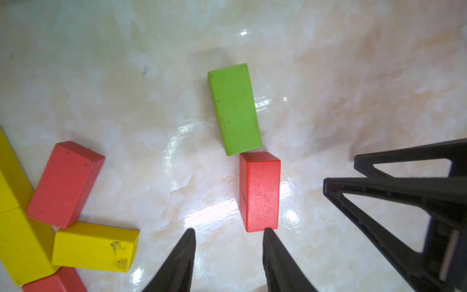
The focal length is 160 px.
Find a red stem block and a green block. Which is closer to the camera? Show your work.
Red stem block: pixel (64, 281), depth ≈ 14.1 cm
Green block: pixel (229, 81), depth ≈ 11.7 cm
Depths: 11.7 < 14.1
Answer: green block
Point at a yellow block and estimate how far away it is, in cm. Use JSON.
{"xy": [93, 246], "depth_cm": 13.7}
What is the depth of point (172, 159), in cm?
14.9
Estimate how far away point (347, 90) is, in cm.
16.2
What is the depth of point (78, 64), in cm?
12.6
